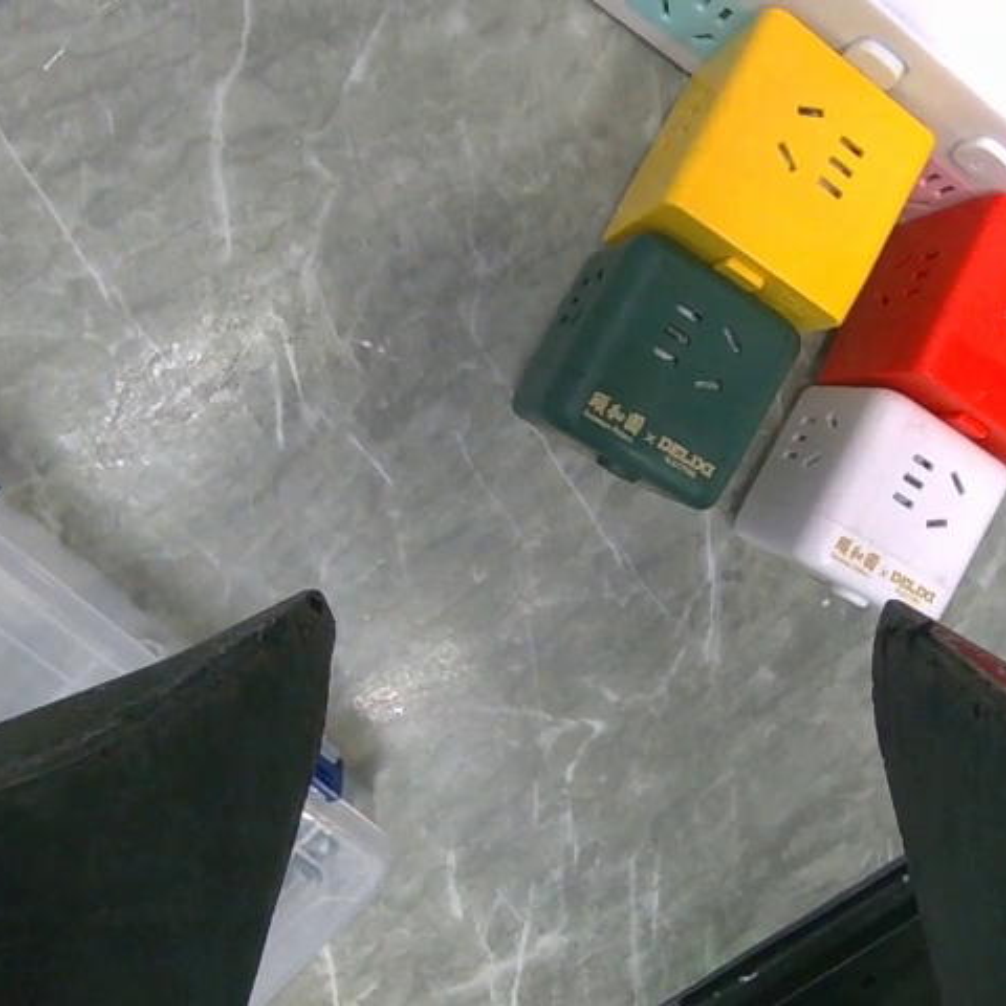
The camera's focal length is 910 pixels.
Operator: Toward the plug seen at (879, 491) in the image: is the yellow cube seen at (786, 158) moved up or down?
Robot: Down.
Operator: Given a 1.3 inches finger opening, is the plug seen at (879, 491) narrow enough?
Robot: No.
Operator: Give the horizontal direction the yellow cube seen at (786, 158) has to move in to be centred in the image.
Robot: Left.
